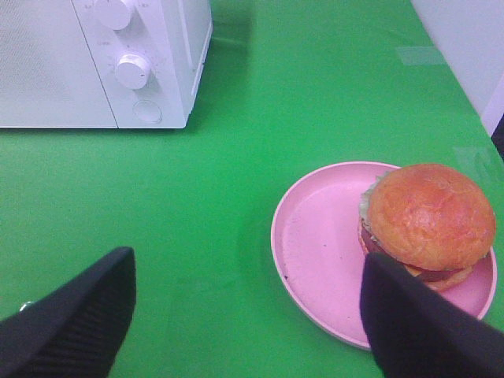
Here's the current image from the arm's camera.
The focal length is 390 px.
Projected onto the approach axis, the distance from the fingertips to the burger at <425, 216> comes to 17 centimetres.
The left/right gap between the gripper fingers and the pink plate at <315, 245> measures 7 centimetres to the right.
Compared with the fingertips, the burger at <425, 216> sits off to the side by 14 centimetres to the right.
